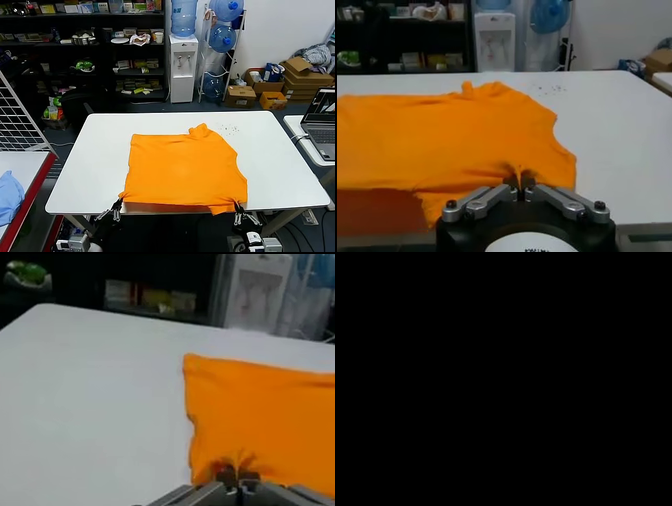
- Compare point (x=210, y=420) with point (x=155, y=360): which one is closer to the camera?
- point (x=210, y=420)
- Is point (x=207, y=460) located more distant from the camera compared to point (x=228, y=304)?
- no
- 0.93m: is point (x=163, y=292) farther than that from the camera?
- yes
- How long would a straight line from point (x=228, y=304) to point (x=207, y=460) be in metres?
- about 1.518m
- How far from the camera would you say point (x=24, y=466) is in metres?
- about 0.340m
- Can you tell how far point (x=40, y=327) is from the camera in metres?
- about 0.648m
